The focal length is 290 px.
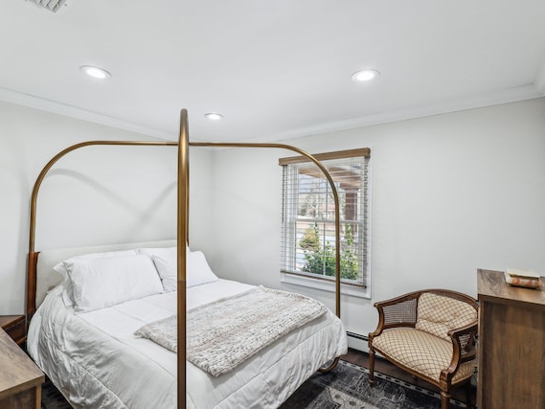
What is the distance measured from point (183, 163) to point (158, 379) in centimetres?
111

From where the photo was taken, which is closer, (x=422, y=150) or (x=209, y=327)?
(x=209, y=327)

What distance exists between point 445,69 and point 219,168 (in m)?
3.01

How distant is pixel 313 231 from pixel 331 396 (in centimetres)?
161

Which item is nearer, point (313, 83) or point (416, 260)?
point (313, 83)

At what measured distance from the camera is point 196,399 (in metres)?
1.40

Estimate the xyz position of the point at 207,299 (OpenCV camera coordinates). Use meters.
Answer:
(-0.60, 0.88, 2.67)

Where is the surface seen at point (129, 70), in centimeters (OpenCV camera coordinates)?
(-101, -95, 204)

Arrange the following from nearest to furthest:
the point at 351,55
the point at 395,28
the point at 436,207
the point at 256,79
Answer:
the point at 395,28 < the point at 351,55 < the point at 256,79 < the point at 436,207

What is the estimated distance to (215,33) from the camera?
1.61 meters

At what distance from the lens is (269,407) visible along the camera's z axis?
1.73 m

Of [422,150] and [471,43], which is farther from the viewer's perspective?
[422,150]

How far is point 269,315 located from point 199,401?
0.85 m

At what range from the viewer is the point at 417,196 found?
2718 mm

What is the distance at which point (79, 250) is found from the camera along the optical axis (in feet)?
9.31

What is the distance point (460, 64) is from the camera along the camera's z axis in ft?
6.29

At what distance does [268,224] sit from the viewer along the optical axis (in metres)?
3.69

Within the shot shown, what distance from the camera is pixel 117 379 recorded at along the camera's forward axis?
5.38 feet

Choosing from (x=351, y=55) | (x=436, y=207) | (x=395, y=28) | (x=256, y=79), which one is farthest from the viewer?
(x=436, y=207)

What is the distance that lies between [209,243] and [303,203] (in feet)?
5.39

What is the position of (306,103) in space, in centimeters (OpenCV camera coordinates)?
(32, -93, 267)

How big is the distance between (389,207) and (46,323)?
123 inches

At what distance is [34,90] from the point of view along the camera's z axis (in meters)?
2.41
